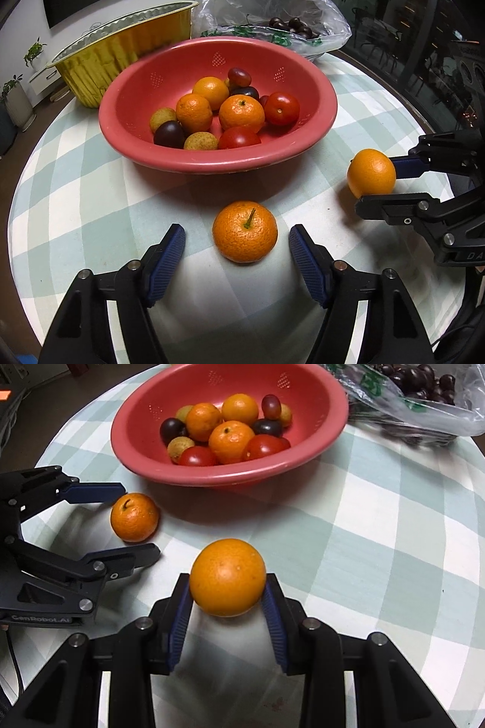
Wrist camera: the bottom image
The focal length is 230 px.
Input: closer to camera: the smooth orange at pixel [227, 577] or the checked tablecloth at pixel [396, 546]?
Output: the smooth orange
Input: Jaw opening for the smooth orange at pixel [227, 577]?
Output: about 1.4 inches
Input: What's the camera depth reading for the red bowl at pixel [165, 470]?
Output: about 5.0 inches
